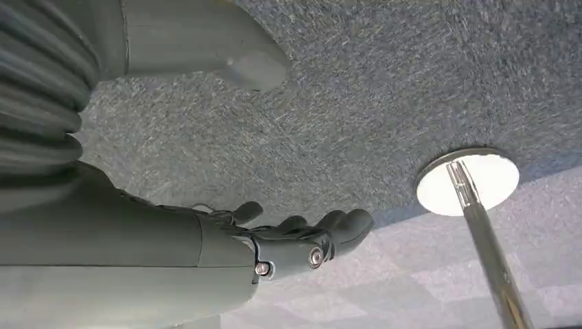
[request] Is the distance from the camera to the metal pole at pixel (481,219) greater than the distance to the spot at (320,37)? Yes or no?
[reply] Yes
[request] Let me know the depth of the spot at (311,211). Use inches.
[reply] Around 47 inches
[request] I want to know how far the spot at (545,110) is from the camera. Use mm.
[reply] Around 826 millimetres
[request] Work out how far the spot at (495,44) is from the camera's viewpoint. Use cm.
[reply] Around 70 centimetres
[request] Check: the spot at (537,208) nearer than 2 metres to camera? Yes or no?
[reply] Yes
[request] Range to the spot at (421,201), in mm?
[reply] Around 1065 millimetres
